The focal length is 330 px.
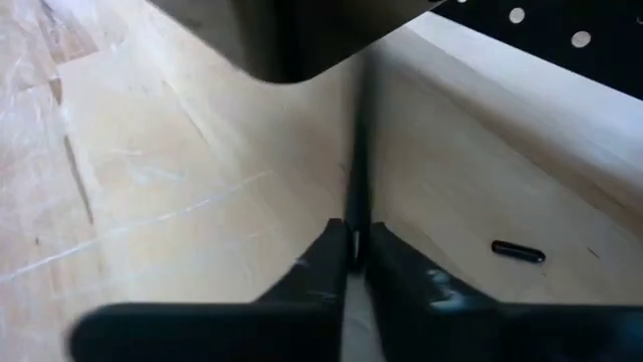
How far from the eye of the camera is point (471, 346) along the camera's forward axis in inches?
1.67

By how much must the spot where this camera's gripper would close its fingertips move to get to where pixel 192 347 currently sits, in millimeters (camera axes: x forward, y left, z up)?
(-74, 25, 0)

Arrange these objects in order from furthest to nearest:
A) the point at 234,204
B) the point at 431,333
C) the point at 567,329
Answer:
1. the point at 234,204
2. the point at 431,333
3. the point at 567,329

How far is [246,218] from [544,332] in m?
0.13

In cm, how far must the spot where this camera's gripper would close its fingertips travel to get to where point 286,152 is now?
7.3

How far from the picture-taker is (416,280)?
0.07 metres

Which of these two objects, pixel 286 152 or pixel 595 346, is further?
pixel 286 152

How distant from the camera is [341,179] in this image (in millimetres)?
155

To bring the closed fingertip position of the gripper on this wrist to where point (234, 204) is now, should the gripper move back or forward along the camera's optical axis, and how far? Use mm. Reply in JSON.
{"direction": "forward", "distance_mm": 42}

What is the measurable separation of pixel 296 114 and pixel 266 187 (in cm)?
4.9

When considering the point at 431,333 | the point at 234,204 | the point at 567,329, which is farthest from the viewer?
the point at 234,204

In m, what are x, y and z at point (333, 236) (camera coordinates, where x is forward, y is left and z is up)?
(0.091, -0.003, -0.015)

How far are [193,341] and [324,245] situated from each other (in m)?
0.05

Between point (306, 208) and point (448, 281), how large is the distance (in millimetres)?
89

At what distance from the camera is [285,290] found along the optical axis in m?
0.06

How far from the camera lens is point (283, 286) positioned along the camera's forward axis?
6.4cm

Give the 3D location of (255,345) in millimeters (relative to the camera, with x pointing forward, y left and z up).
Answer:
(35, 7, -18)

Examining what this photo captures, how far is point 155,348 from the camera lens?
0.04 metres

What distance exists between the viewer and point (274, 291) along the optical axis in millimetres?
63

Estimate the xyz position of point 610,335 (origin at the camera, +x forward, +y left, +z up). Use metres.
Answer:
(0.034, -0.030, -0.016)

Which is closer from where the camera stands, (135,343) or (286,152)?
(135,343)

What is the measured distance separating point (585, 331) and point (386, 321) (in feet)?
0.17

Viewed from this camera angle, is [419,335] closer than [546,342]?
No

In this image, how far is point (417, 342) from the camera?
61mm

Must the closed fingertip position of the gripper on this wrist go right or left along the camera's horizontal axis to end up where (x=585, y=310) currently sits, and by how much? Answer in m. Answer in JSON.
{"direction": "right", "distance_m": 0.019}

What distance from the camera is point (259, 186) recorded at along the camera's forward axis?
156mm
